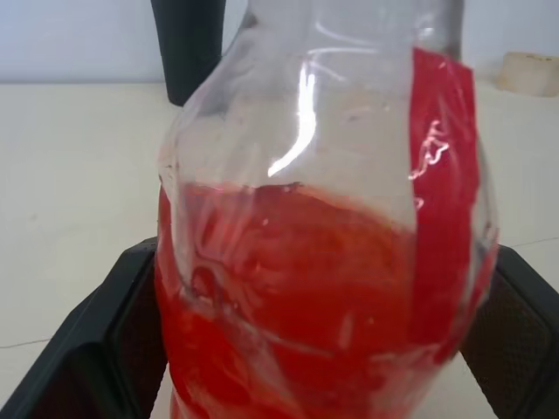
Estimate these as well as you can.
| range to point <134, 263> | 70 millimeters. |
| dist point <298, 310> to point <112, 301> | 34 millimeters. |
| point <123, 309> depth (from camera) | 62 millimeters. |
| camera-to-point <298, 310> distance | 64 millimeters. |
